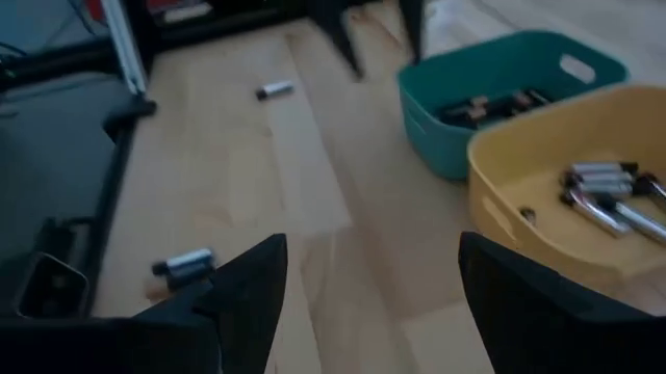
Q: Gripper-to-yellow bin near x=605, y=126 alignment offset, please. Reply in plain English.
A: Lining up the fingers on the yellow bin near x=605, y=126 means moving them 18.0 centimeters right and 1.4 centimeters up.
Q: Move the end effector until it points at the teal bin near x=539, y=60 — how far in each direction, sideways and vertical? Reply in plain English.
A: To face the teal bin near x=539, y=60 head-on, the hand should translate 17.2 centimeters right and 5.7 centimeters up.
Q: After a 30 centimeters push forward along its pointing axis, is the end effector still shy of the yellow bin near x=605, y=126?
A: No.
Q: Tell me the along-axis distance from the gripper's tips to the teal bin near x=539, y=60. Reply in plain English.
A: Measured along the approach axis, the fingertips are short of the teal bin near x=539, y=60 by 22.8 centimeters.
